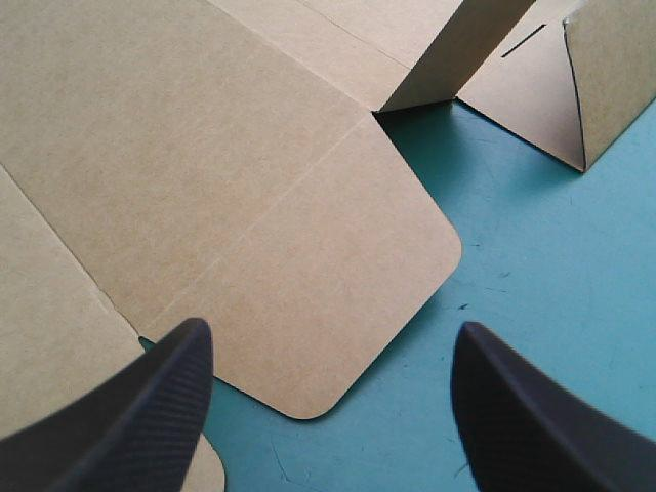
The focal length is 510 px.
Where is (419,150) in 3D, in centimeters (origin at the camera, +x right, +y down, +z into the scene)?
(6.3, -4.9, 34.0)

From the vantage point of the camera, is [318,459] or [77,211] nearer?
[318,459]

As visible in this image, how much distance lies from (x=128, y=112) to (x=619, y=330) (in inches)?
12.55

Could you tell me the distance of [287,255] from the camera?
11.23 inches

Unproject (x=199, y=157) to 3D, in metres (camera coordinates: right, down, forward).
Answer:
(-0.079, -0.040, 0.314)

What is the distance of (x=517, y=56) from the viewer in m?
0.40

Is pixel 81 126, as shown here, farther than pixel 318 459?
Yes

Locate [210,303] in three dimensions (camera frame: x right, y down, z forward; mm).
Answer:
(-62, 44, 271)

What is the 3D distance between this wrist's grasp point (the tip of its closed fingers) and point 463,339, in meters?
0.03

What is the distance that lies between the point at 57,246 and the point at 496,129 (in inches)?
11.32

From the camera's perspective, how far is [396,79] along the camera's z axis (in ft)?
1.24

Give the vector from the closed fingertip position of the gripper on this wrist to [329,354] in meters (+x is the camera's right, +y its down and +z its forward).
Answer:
(0.000, 0.034, 0.130)

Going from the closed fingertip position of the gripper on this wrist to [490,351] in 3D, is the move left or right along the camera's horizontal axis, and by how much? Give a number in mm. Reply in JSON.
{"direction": "right", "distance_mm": 31}

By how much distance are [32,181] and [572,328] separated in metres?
0.33

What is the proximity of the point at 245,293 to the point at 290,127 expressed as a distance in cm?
10.5

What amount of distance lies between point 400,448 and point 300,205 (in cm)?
13.6

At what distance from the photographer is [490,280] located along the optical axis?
0.28m

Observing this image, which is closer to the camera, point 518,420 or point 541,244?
point 518,420

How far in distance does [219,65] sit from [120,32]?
3.48 inches

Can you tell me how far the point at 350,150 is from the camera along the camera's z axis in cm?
29.5

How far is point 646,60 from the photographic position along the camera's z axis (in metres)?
0.34

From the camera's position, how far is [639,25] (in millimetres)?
328

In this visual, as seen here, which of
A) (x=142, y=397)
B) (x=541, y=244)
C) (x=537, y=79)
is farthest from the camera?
(x=537, y=79)

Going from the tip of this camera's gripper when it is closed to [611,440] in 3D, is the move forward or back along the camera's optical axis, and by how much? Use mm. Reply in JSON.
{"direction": "back", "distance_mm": 49}

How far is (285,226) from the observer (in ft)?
0.95

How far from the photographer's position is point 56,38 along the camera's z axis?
14.80 inches

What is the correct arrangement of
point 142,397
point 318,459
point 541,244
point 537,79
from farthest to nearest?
point 537,79, point 541,244, point 318,459, point 142,397
